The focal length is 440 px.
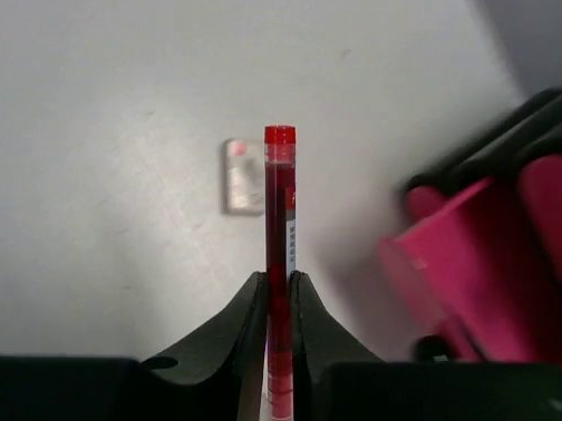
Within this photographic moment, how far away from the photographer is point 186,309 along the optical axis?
1.024 ft

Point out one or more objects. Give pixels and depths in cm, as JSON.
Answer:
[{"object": "thin red pen", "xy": [279, 205], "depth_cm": 12.9}]

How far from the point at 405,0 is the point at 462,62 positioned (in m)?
0.08

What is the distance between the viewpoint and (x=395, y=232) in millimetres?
374

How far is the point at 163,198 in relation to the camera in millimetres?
315

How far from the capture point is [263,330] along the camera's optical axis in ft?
0.40

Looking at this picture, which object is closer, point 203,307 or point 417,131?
point 203,307

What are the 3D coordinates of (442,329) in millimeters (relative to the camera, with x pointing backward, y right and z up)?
(-292, 111, -82)

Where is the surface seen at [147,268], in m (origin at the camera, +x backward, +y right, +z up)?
(-0.307, -0.093, -0.041)

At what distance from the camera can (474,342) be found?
27.5 centimetres

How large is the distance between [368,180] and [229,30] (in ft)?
0.53

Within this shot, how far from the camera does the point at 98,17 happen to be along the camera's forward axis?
1.028 ft

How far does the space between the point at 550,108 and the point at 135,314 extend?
33.0 cm

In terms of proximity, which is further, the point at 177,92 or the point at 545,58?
the point at 545,58

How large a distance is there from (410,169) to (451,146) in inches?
2.01

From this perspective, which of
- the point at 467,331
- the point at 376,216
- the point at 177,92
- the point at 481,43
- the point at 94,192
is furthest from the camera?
the point at 481,43

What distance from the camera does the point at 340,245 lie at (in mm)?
356

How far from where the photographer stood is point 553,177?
0.841ft
